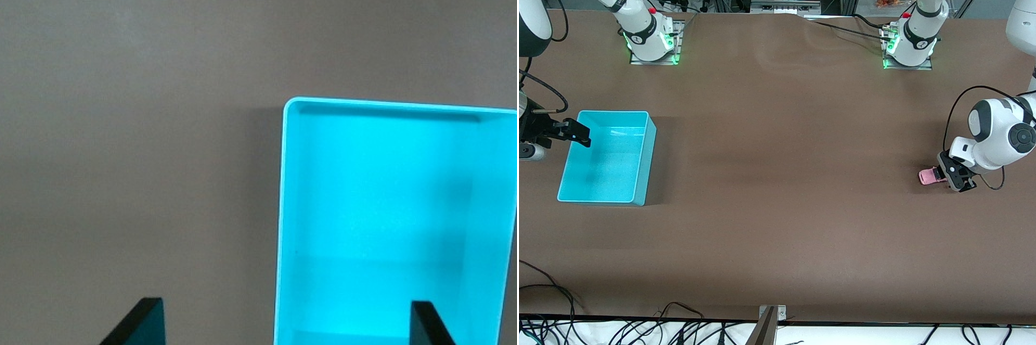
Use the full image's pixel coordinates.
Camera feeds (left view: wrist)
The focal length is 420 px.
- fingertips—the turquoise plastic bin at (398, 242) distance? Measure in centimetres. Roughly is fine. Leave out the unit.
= 39
